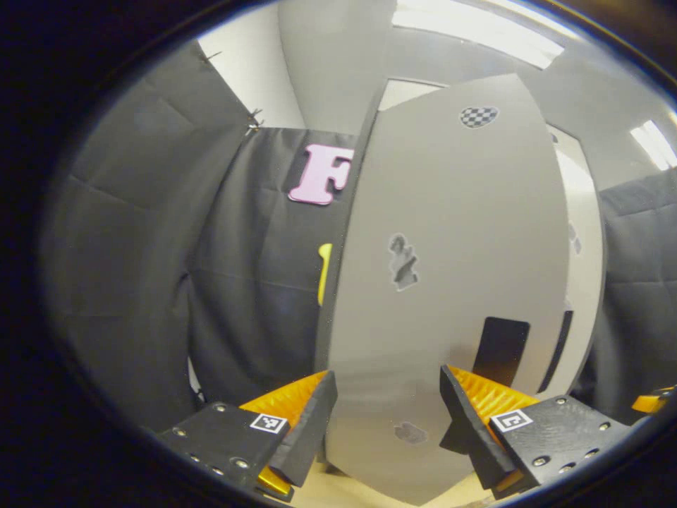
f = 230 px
Work out how far the point at x=301, y=314 is from the point at x=316, y=291.
(A) 11.5 centimetres
(B) 5.5 centimetres
(C) 23.9 centimetres
Answer: (A) 11.5 centimetres
Which one is more in the foreground, the point at x=334, y=195 or the point at x=345, y=115?
(A) the point at x=345, y=115
(B) the point at x=334, y=195
Answer: (B) the point at x=334, y=195
In three-dimensional space, how far apart are the point at x=265, y=361 and the point at x=227, y=212?
(A) 38.2 centimetres
(B) 245.1 centimetres
(C) 71.0 centimetres
(D) 131.9 centimetres
Answer: (C) 71.0 centimetres
How far is the point at x=227, y=212 from me, looking through this camera?
(A) 89.2 centimetres
(B) 48.0 centimetres
Answer: (A) 89.2 centimetres
How far is the point at x=301, y=314 from me, looking through this camera?
(A) 81.6 centimetres
(B) 134.9 centimetres
(C) 223.1 centimetres
Answer: (A) 81.6 centimetres
How far does the camera sit from the point at x=316, y=291?
(A) 83.7 centimetres
(B) 153.4 centimetres
(C) 281.3 centimetres
(D) 515.8 centimetres
Answer: (A) 83.7 centimetres
